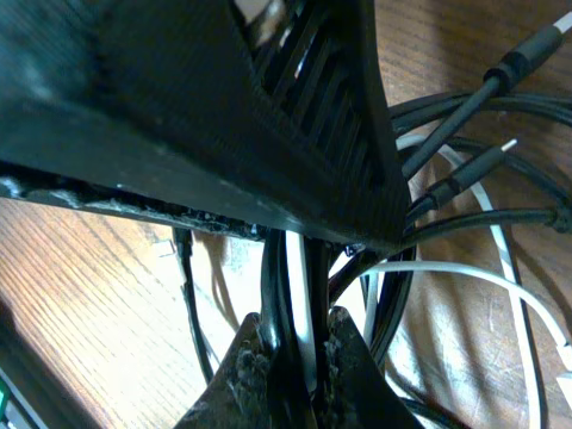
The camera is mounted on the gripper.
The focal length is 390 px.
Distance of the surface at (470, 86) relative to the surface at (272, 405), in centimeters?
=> It's about 13.1 cm.
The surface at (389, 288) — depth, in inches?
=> Looks like 5.4 in.
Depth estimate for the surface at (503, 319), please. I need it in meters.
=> Depth: 0.139 m.
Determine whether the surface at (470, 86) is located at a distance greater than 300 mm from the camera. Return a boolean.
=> False
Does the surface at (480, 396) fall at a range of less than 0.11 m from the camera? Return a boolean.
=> False
